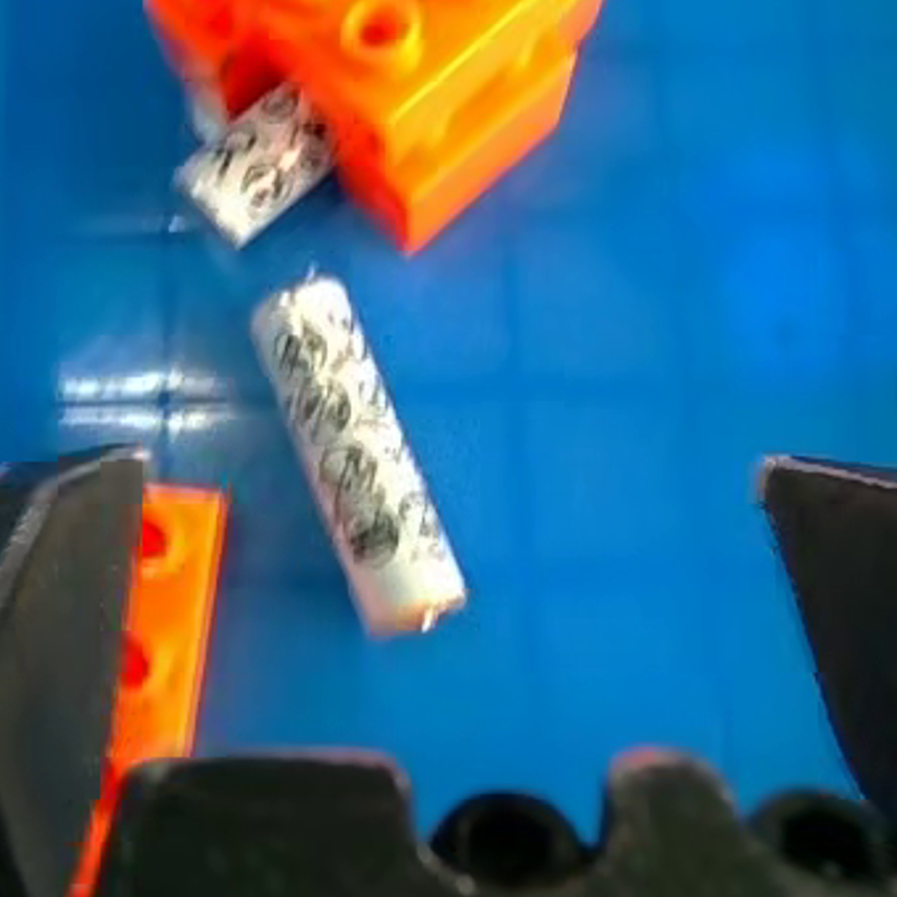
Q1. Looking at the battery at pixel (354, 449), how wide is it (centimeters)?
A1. I'd put it at 1.5 cm.

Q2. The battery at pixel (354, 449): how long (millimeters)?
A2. Looks like 52 mm.

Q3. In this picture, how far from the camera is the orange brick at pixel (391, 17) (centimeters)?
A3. The orange brick at pixel (391, 17) sits about 13.7 cm away.

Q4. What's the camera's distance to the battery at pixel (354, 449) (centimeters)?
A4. Roughly 14.3 cm from the viewpoint.

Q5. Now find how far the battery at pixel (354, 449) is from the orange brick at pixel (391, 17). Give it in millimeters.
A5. It's about 58 mm.

